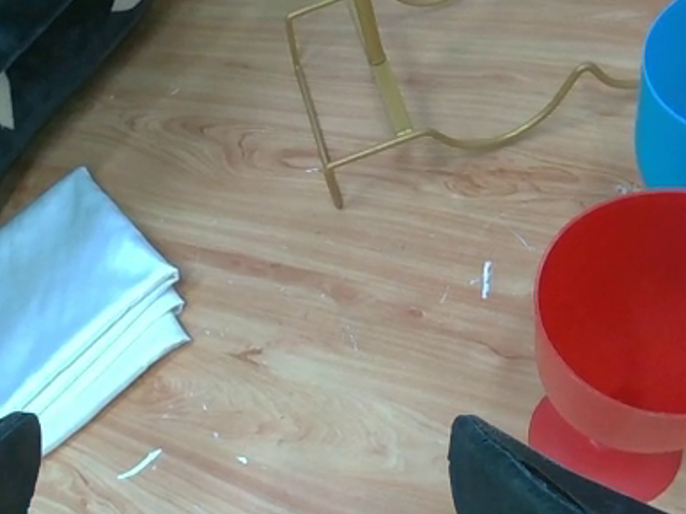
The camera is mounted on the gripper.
When the white cloth @ (57, 311) and the red cup @ (679, 302) are compared by distance to the fingertips, the closer is the red cup.
